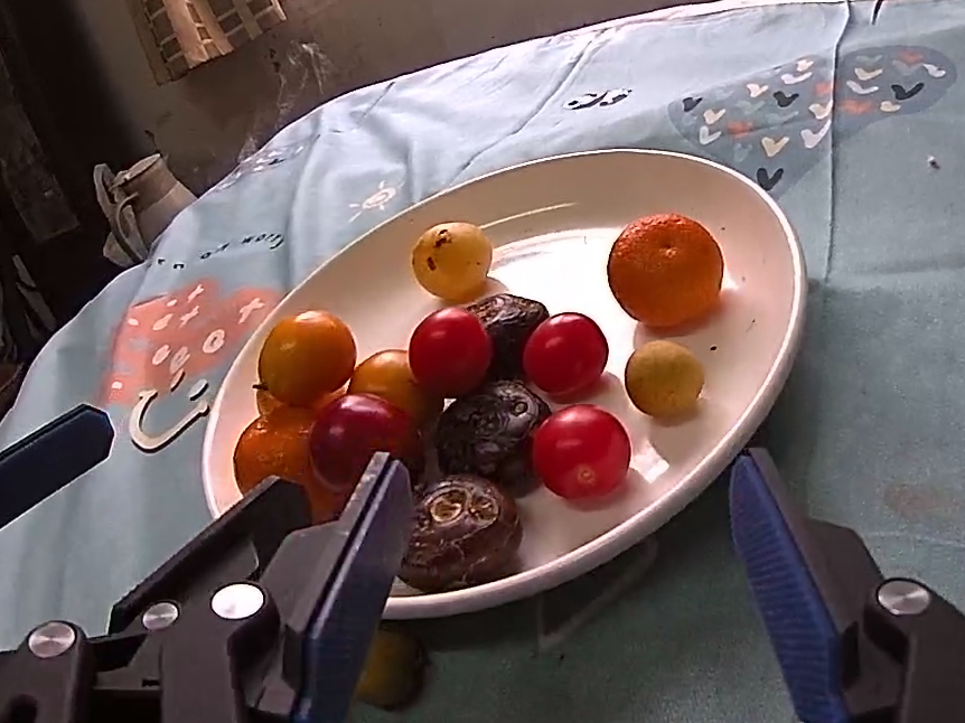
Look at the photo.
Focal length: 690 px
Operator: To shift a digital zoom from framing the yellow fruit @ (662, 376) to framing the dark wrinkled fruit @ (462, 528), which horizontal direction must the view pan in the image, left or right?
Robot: left
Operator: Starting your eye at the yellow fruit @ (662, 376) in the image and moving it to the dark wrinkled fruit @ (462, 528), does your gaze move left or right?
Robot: left
